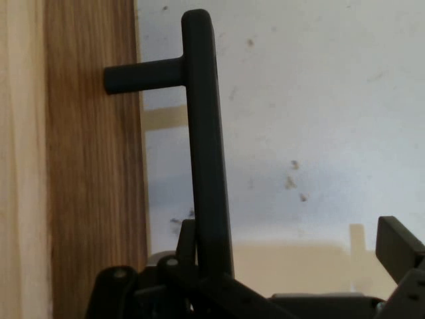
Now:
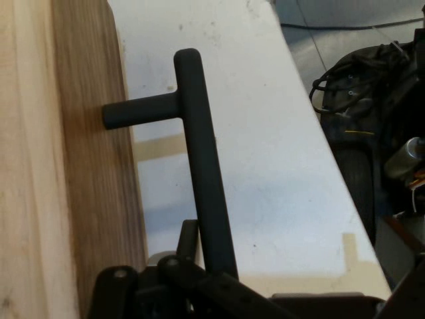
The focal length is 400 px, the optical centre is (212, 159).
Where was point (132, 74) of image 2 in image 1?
out of view
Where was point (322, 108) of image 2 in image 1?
out of view
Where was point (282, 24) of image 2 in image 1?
out of view
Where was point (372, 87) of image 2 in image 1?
out of view
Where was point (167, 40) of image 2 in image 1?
out of view
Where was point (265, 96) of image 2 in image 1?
out of view
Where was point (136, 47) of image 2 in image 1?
out of view
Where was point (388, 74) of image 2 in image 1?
out of view
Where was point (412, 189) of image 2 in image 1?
out of view
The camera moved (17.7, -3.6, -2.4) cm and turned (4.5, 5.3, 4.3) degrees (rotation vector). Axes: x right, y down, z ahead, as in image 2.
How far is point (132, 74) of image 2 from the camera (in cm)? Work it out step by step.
Same point in image 1: out of view, so can't triangulate
Depth ≈ 28.9 cm
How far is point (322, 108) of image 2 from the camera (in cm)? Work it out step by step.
Same point in image 1: out of view, so can't triangulate
Depth ≈ 71.3 cm
